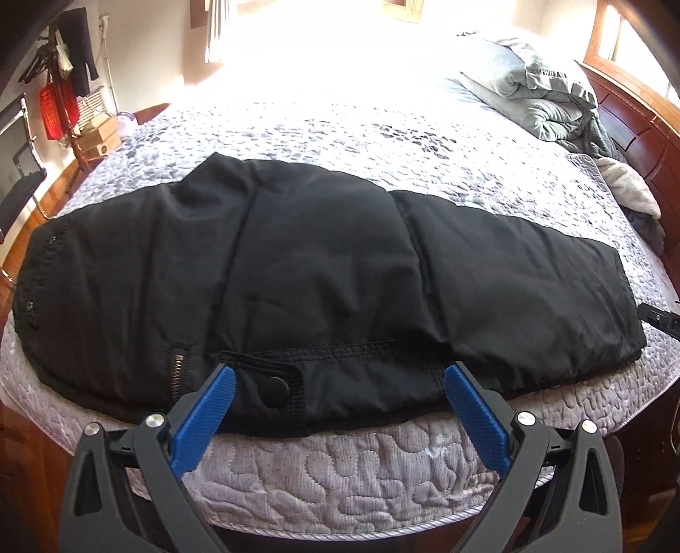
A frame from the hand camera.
Seen from the camera, the spot at [437, 372] lies at a depth of 163 mm.
The spot at [454, 445] and the spot at [437, 372] are 65 mm apart.
The image puts the spot at [488, 241] at a depth of 223 mm.
The spot at [222, 246] sits 184 mm from the camera.
Looking through the camera, the spot at [454, 445] is about 159 mm away.
As the crow flies, the spot at [222, 246] to the spot at [524, 360] is 253 mm.
